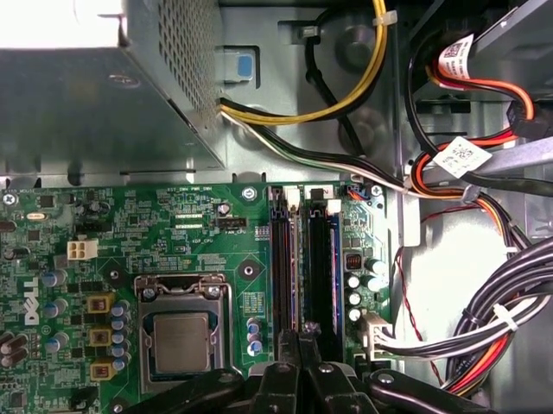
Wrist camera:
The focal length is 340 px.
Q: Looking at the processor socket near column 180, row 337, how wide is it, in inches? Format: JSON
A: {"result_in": 1.2}
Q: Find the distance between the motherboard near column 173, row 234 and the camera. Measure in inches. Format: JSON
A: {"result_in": 7.6}
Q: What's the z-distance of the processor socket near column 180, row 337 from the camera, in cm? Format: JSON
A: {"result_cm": 18.6}
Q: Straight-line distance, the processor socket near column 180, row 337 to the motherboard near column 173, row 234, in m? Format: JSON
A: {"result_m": 0.057}
